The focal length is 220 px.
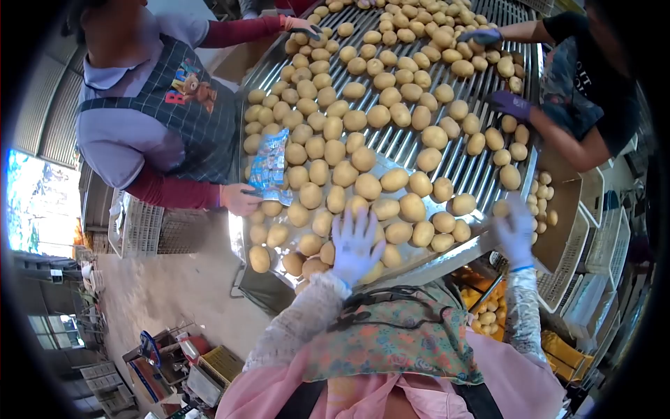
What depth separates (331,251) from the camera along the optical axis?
1.727 feet

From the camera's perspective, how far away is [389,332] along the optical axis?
25.2 centimetres

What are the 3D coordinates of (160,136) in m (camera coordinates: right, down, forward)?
(-0.371, -0.143, 0.327)

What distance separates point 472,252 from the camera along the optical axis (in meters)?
0.436

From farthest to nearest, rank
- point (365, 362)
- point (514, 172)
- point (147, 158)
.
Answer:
point (514, 172) > point (147, 158) > point (365, 362)

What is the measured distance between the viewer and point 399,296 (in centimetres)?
42.0

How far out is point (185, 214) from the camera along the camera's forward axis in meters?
1.244

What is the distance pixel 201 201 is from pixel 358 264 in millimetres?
441

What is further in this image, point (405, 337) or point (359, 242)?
point (359, 242)

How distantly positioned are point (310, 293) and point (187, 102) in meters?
0.520

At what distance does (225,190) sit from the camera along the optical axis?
55.0 centimetres

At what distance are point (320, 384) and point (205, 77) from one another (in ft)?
2.179

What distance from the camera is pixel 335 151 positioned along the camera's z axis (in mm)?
553

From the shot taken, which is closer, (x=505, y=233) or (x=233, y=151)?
(x=505, y=233)

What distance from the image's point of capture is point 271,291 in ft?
3.411

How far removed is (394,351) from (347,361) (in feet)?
0.193

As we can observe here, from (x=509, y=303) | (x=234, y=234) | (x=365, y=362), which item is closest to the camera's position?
(x=365, y=362)

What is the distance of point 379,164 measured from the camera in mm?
563

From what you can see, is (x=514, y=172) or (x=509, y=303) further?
(x=514, y=172)

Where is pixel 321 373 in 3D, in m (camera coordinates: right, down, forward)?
(-0.016, 0.200, 0.195)

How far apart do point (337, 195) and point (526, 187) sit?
0.535 metres

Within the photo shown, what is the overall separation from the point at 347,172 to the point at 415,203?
0.615 ft

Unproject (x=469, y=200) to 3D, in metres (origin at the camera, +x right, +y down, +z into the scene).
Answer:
(0.341, -0.007, 0.470)
